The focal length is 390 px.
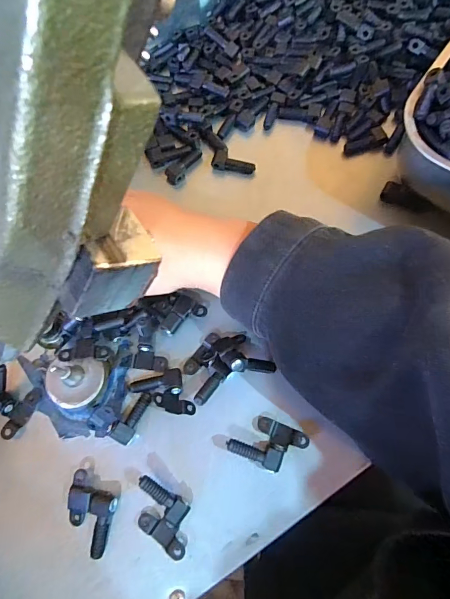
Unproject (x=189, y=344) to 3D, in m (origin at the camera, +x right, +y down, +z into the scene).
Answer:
(-0.026, 0.033, 0.285)

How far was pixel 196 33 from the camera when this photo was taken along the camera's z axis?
1.181ft

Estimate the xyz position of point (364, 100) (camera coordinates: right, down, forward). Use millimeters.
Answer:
(117, -166, 329)

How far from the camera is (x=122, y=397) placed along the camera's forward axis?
0.900 feet

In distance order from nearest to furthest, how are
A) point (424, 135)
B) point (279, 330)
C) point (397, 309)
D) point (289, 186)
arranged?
point (397, 309) < point (279, 330) < point (424, 135) < point (289, 186)

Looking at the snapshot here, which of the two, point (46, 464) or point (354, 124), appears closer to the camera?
point (46, 464)

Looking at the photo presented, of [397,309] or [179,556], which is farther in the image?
[179,556]

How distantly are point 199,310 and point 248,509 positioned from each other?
134mm

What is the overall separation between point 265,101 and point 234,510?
32.0 centimetres

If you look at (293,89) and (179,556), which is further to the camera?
(293,89)

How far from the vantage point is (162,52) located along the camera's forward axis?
362mm

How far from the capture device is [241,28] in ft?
1.194

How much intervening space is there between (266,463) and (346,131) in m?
0.269

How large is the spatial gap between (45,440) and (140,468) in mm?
70

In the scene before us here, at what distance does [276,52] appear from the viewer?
1.163 ft

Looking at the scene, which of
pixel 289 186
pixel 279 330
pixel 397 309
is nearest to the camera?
pixel 397 309

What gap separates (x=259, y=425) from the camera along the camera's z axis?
0.263 meters

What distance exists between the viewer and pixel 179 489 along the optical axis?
0.254 m

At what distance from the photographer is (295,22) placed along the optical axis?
36.0cm

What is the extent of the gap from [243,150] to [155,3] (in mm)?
264

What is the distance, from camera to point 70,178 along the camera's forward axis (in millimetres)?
72

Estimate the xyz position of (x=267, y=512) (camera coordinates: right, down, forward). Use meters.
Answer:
(0.027, 0.135, 0.249)

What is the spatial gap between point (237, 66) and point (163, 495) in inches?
13.78
